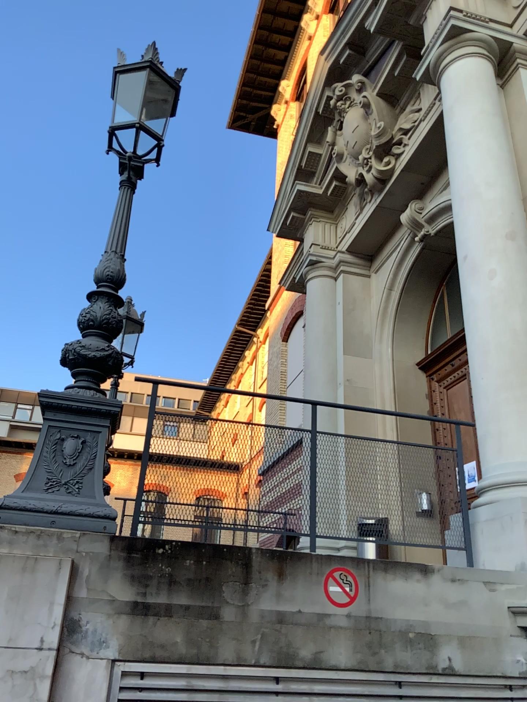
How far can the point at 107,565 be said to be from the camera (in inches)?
111

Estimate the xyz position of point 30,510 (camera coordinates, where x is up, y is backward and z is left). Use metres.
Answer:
(-0.84, -2.91, 1.17)

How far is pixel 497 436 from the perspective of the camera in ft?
13.4

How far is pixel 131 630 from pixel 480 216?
4060 millimetres

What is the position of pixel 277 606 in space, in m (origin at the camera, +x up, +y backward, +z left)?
(-1.34, -2.96, -0.08)

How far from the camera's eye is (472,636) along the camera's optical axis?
10.4 feet

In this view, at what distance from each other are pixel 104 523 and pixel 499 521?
2494 millimetres

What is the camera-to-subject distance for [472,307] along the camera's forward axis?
183 inches

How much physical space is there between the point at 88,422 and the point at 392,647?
6.71 feet

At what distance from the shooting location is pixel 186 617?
112 inches

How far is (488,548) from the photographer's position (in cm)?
378

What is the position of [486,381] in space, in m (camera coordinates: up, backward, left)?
(-0.28, -4.34, -1.67)

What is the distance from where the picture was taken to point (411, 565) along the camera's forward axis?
130 inches

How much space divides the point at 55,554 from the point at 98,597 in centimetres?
30

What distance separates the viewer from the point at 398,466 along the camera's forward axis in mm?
3879

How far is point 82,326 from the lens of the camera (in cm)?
355

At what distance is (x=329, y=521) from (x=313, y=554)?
0.48 metres
